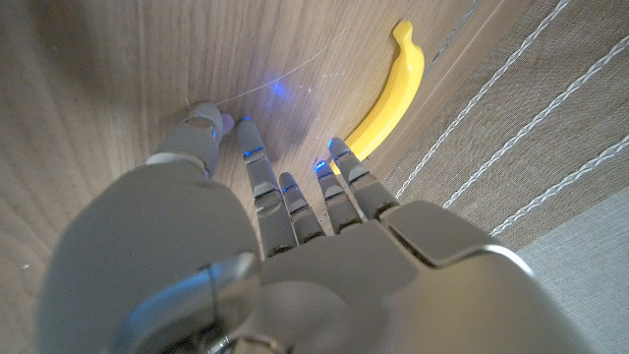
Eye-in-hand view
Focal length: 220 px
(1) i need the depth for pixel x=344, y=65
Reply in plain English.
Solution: Along the camera's viewing axis, pixel x=344, y=65 is 13.4 centimeters out.
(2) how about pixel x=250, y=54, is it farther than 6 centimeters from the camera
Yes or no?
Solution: Yes
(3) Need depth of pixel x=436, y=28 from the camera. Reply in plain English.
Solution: Pixel x=436, y=28 lies at roughly 16.5 centimeters from the camera.
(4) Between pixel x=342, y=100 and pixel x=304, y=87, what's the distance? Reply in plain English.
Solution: The distance from pixel x=342, y=100 to pixel x=304, y=87 is 4.0 centimeters.
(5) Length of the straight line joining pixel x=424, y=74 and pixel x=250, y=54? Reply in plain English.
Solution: From pixel x=424, y=74 to pixel x=250, y=54 it is 17.8 centimeters.
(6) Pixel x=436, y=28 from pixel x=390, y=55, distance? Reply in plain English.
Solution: Pixel x=436, y=28 and pixel x=390, y=55 sit about 4.7 centimeters from each other.
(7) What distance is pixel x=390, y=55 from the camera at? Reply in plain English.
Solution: Pixel x=390, y=55 appears at a camera distance of 15.4 centimeters.
